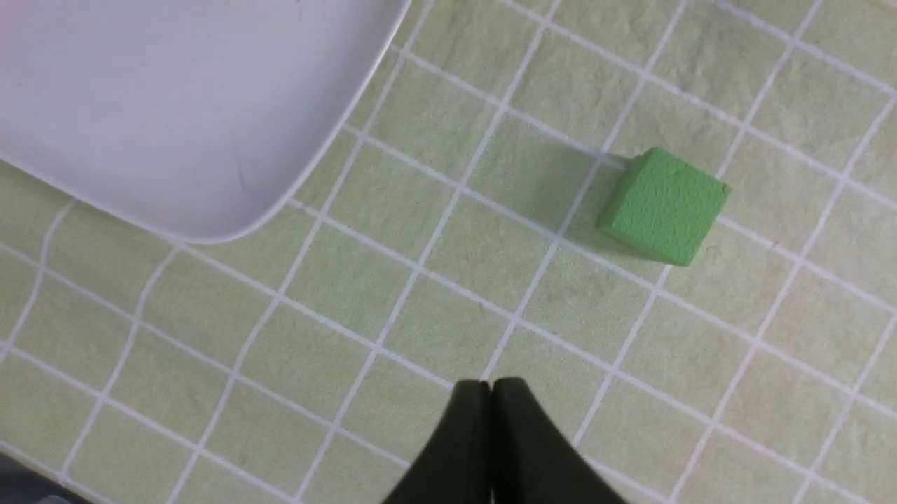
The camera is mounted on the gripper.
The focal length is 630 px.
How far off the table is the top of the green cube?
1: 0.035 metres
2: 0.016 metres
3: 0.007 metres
1
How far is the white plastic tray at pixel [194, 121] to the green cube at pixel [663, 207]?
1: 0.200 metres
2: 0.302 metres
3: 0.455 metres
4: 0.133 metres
1
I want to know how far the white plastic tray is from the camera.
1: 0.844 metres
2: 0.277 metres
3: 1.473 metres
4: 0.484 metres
2
